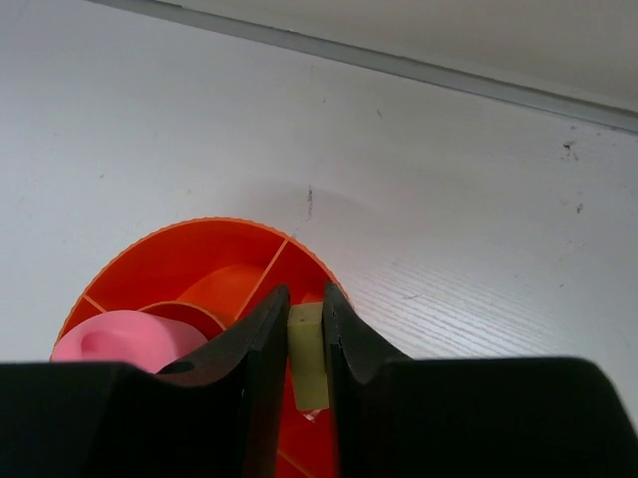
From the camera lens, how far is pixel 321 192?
283 mm

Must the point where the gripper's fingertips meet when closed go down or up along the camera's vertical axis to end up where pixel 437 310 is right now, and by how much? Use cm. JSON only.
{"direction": "down", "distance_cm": 2.3}

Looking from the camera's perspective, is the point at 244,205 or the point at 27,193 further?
the point at 27,193

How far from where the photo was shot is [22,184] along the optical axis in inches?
13.37

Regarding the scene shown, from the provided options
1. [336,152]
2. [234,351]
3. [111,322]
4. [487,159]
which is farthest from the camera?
[336,152]

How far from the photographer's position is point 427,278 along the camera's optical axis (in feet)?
0.82

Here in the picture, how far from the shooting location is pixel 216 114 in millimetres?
323

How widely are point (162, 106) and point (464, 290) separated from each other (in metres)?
0.28

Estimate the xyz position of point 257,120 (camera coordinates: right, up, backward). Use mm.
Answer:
(-50, 96, -313)

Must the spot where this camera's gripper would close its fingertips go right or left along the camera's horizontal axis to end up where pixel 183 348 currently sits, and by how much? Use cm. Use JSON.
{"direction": "left", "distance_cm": 3.6}

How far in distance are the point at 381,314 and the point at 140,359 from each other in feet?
0.54

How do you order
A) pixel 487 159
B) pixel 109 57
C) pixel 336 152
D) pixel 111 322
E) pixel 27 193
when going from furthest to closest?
pixel 109 57
pixel 27 193
pixel 336 152
pixel 487 159
pixel 111 322

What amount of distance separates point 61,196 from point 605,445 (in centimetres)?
38.6

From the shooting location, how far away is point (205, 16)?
1.211ft

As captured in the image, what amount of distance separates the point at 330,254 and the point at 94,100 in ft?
0.88

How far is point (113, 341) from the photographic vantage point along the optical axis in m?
0.11

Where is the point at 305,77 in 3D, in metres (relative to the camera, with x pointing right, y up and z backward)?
(-0.013, 0.133, -0.318)

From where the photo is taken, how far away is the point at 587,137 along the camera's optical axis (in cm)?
25.9

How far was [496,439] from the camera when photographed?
3.0cm

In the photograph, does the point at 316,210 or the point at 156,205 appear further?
the point at 156,205

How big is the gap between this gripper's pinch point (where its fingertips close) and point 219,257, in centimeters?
9.1

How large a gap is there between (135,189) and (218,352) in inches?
10.69

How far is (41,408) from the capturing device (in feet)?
0.10

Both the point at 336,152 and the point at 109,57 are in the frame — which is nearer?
the point at 336,152

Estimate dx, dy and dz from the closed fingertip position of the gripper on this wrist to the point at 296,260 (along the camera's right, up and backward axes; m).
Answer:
(-0.006, 0.011, -0.027)

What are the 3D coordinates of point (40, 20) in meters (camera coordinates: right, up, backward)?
(-0.293, 0.231, -0.407)

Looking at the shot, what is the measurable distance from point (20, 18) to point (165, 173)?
285 millimetres
